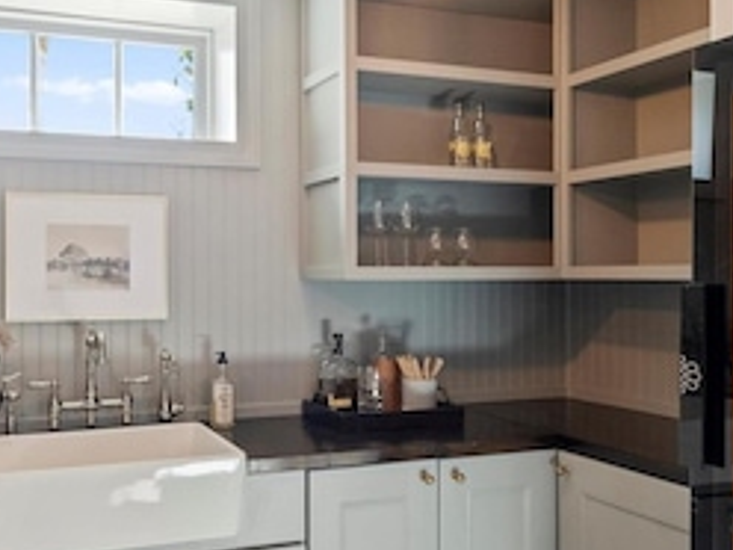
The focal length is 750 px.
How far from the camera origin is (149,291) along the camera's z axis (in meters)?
2.26

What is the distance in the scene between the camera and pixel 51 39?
2256 mm

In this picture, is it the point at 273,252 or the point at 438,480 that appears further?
the point at 273,252

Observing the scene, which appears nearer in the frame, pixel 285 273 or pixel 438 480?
pixel 438 480

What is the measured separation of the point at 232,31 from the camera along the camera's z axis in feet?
7.97

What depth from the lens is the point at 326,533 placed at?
1953 mm

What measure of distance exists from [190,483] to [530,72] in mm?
1943

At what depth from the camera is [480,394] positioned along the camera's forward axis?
284 centimetres

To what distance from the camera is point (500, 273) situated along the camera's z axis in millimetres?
2441

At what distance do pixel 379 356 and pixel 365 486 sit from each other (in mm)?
536

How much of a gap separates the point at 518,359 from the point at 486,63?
3.52ft

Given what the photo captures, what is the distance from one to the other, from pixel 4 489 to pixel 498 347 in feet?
6.06

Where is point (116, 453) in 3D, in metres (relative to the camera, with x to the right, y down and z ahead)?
(-0.71, 0.50, 2.02)

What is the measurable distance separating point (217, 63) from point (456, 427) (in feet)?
4.58

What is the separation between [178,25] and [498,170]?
115 centimetres

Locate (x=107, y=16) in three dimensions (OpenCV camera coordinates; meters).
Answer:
(-0.84, -0.83, 2.31)

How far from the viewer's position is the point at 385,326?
105 inches

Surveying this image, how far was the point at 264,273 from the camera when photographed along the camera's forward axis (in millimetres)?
2470

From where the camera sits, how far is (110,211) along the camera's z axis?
7.25 feet

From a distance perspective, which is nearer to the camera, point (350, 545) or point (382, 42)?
point (350, 545)

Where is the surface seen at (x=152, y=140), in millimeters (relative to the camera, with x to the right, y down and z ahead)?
(-684, -421, 2279)
